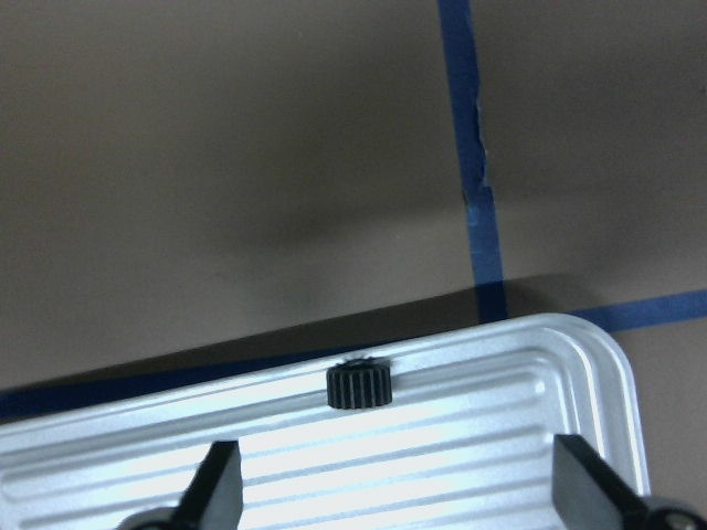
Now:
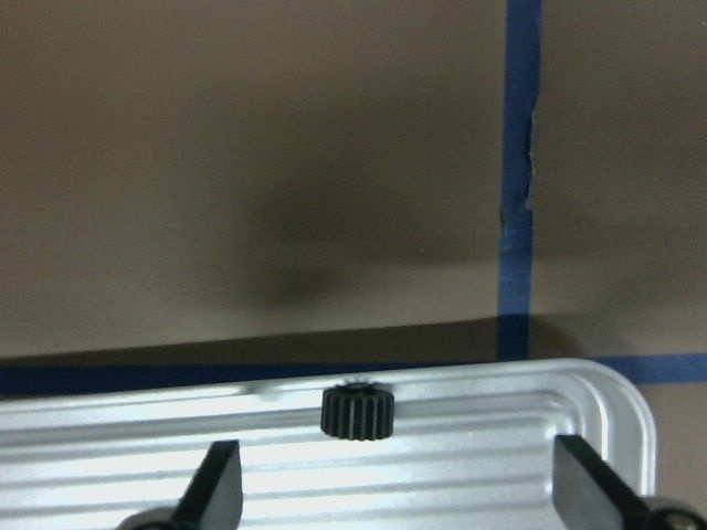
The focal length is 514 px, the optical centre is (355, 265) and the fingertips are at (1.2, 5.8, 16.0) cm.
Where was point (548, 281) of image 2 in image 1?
[515, 248]
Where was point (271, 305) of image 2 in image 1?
[273, 302]
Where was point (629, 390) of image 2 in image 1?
[602, 336]
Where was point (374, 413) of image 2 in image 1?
[371, 383]
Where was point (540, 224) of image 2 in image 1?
[500, 198]
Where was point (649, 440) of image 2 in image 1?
[627, 379]
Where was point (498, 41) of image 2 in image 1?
[436, 43]
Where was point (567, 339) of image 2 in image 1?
[541, 298]
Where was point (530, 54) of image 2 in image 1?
[467, 51]
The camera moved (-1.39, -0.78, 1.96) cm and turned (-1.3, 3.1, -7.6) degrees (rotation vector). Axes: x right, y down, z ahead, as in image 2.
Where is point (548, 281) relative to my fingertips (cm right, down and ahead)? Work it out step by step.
In image 1: (515, 248)
Lens distortion: small
Corrected for the turn = (515, 248) rotated by (1.3, -3.1, 7.6) degrees = (487, 256)
Disparity in x = 487 - 548 = -61 px
Pixels from centre = 487 - 355 = 132 px
Depth = (focal length × move right - pixels from centre × move ahead) / disparity = (514 × (-1.39) - 132 × 1.96) / (-61) = (-714.46 - 258.72) / (-61) = -973.18 / (-61) = 16.0 cm
Right of the camera = (x - centre x) × depth / focal length = (548 - 355) × 16.0 / 514 = 6.0 cm
Down from the camera = (y - centre y) × depth / focal length = (281 - 265) × 16.0 / 514 = 0.5 cm
From the fingertips = (right, down, depth) - fingertips = (6.0, 0.5, 16.0) - (1.2, 5.8, 16.0) = (4.8, -5.3, 0.0) cm
Between the fingers? no
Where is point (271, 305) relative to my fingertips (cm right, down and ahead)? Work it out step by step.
In image 1: (273, 302)
Lens distortion: small
Corrected for the turn = (273, 302) rotated by (1.3, -3.1, 7.6) degrees = (241, 278)
Disparity in x = 241 - 271 = -30 px
Pixels from centre = 241 - 355 = -114 px
Depth = (focal length × move right - pixels from centre × move ahead) / disparity = (514 × (-1.39) - (-114) × 1.96) / (-30) = (-714.46 - (-223.44)) / (-30) = -491.02 / (-30) = 16.4 cm
Right of the camera = (x - centre x) × depth / focal length = (271 - 355) × 16.4 / 514 = -2.7 cm
Down from the camera = (y - centre y) × depth / focal length = (305 - 265) × 16.4 / 514 = 1.3 cm
From the fingertips = (right, down, depth) - fingertips = (-2.7, 1.3, 16.4) - (1.2, 5.8, 16.0) = (-3.9, -4.5, 0.4) cm
Between the fingers? no
